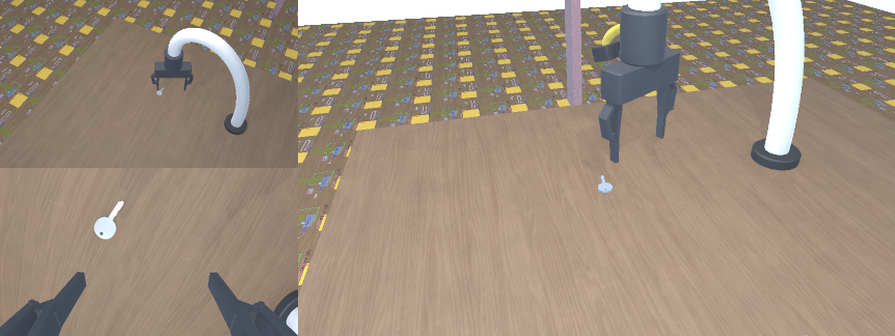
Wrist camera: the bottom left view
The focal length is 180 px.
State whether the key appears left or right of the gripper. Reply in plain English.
In the photo, the key is found to the left of the gripper.
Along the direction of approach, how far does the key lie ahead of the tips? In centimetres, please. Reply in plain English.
The fingertips would come level with the key after a forward move of 7.0 cm.
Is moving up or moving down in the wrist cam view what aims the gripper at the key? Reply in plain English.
As shown by the wrist cam, the gripper reaches the key in aim by moving up.
